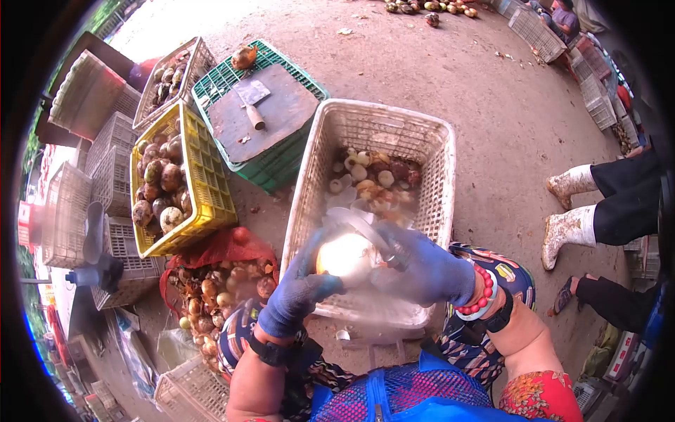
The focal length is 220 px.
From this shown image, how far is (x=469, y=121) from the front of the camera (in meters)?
0.780

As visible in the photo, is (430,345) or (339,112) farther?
(339,112)

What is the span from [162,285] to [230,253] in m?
0.453

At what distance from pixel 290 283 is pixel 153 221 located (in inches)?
29.62

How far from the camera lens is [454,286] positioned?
201 mm

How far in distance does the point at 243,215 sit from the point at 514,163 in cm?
122.8

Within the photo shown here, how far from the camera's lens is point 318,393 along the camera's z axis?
293mm

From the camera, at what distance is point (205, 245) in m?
0.767

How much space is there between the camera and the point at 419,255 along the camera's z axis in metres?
0.216

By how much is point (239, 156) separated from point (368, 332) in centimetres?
70.9

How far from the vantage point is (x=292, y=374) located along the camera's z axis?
0.299m

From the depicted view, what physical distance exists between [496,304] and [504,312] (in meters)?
0.026

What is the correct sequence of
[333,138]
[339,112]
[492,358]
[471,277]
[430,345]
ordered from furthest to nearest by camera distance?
[333,138] > [339,112] > [430,345] > [492,358] > [471,277]

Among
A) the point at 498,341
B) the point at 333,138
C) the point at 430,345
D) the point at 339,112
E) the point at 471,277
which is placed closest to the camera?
the point at 471,277

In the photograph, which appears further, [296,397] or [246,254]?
[246,254]

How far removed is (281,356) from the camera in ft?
0.841

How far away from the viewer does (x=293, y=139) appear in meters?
0.577

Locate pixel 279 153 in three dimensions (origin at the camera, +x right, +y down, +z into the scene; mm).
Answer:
(-191, -208, 589)

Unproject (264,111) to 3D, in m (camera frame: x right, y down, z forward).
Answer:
(-0.224, -0.319, 0.516)

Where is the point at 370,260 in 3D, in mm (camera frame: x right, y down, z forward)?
(28, 39, 237)

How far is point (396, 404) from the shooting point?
0.198 m

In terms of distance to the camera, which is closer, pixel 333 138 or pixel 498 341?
pixel 498 341

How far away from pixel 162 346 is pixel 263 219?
0.907 meters
